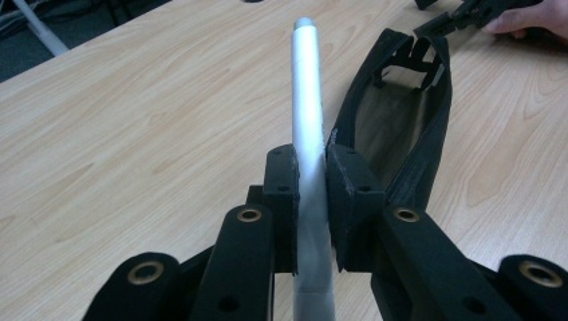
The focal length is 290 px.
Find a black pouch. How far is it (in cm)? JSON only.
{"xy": [385, 143], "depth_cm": 27.4}
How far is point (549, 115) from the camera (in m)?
0.29
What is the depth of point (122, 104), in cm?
31.8
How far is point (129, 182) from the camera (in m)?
0.26
